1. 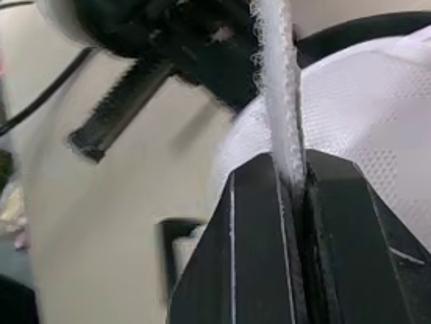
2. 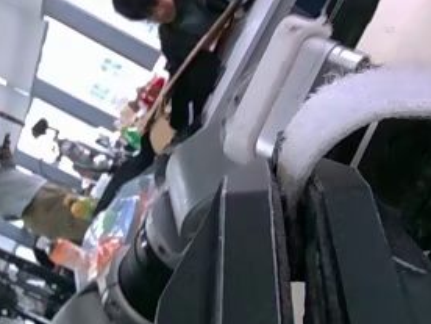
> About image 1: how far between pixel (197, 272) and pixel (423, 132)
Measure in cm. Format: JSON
{"result_cm": 7}
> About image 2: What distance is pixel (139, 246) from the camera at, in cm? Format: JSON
{"result_cm": 29}
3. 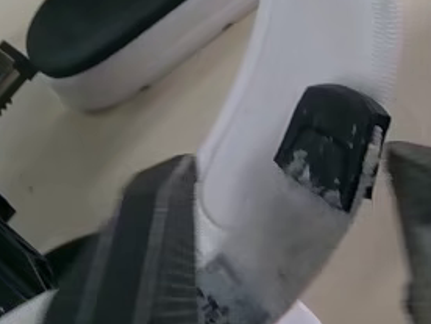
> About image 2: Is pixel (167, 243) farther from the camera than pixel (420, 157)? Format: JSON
{"result": true}
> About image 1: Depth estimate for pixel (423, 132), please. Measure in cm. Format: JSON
{"result_cm": 12}
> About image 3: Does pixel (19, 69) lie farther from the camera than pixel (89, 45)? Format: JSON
{"result": false}
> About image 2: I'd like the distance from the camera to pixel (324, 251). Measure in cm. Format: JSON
{"result_cm": 7}
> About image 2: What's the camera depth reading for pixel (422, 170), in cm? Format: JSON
{"result_cm": 19}
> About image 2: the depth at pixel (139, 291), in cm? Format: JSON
{"result_cm": 30}
